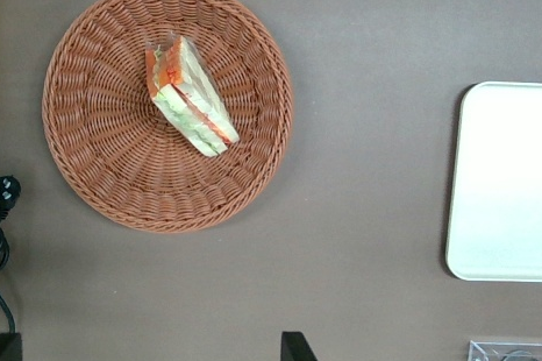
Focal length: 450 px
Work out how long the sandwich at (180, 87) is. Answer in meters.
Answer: 0.148 meters
